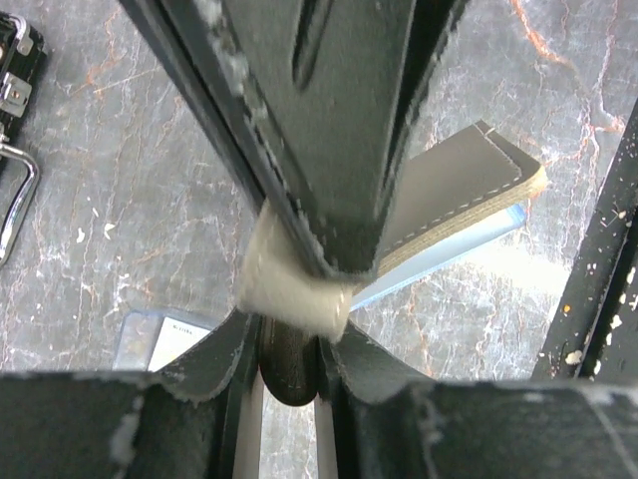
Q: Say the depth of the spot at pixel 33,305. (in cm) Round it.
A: About 33 centimeters.
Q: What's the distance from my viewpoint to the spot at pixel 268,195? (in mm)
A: About 70 millimeters.
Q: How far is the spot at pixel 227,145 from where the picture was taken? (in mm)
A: About 72 millimeters.
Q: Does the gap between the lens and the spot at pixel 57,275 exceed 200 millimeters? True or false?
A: True.
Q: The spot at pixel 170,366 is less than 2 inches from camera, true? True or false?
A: False.
